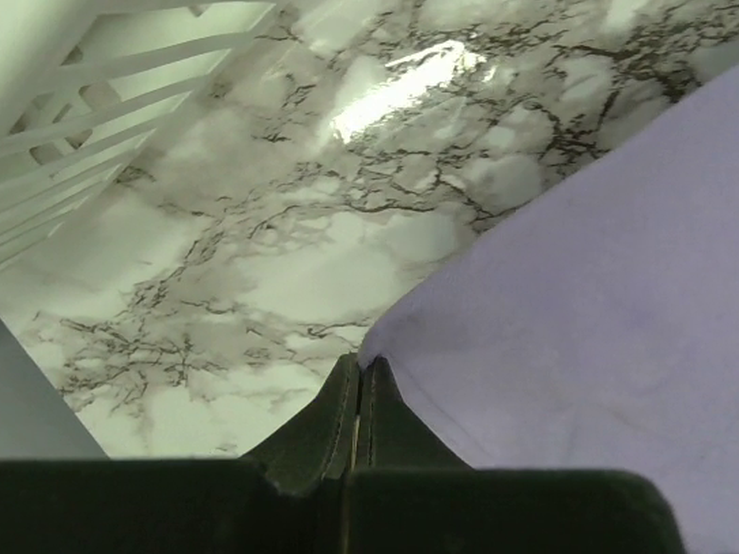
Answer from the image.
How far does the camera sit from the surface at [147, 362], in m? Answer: 0.299 m.
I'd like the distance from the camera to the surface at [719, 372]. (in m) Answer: I'd estimate 0.220 m.
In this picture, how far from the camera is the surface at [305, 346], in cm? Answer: Looks like 27.0 cm.
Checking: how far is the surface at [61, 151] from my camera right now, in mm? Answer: About 155 mm.
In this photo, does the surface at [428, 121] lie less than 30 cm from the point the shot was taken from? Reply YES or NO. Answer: YES
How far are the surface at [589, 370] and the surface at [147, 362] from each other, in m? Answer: 0.232 m or so.
